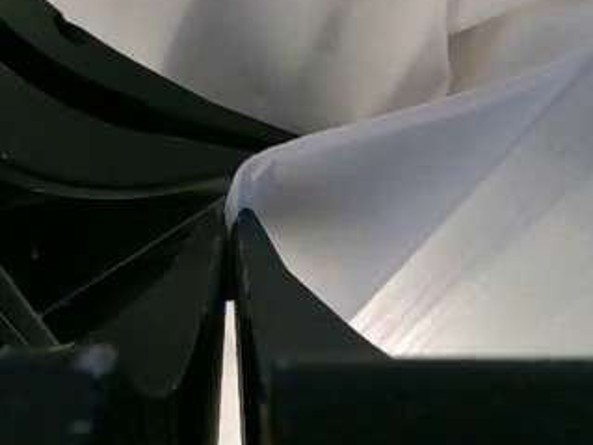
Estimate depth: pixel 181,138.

0.156 metres

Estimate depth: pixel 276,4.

0.189 metres

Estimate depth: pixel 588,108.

0.159 metres

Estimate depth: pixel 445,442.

0.033 metres

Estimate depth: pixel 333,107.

0.186 metres

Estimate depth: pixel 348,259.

0.163 metres

